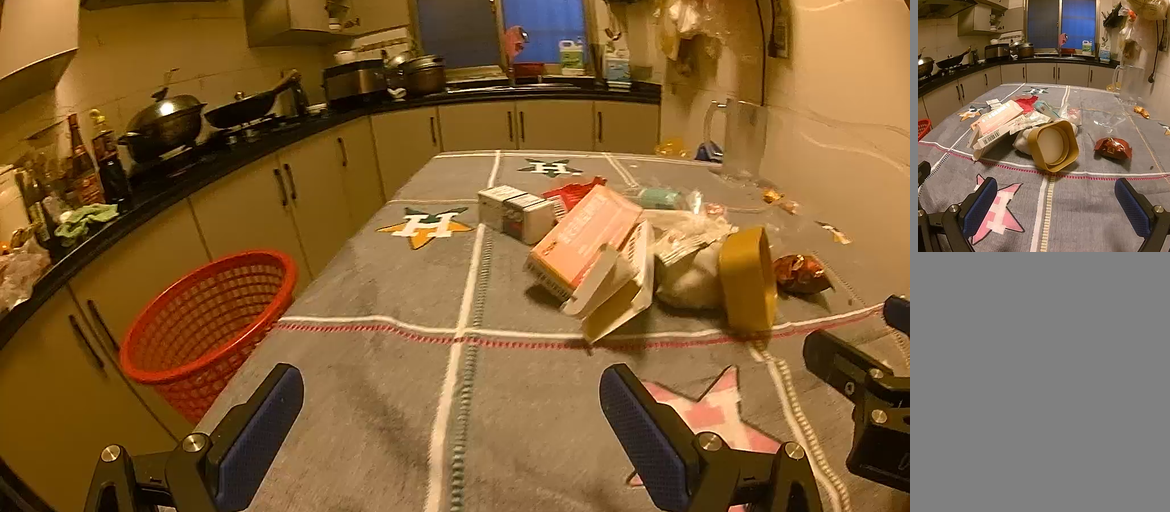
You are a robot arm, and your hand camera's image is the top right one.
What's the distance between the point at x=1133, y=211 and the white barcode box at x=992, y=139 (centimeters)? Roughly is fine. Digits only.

20

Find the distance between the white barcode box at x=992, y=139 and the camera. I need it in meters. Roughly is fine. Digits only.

0.21

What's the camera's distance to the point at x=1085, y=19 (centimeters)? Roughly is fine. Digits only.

162

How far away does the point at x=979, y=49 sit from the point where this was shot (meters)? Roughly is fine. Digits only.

1.81

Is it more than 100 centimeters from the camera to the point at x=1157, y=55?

No

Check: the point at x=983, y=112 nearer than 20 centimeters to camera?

No

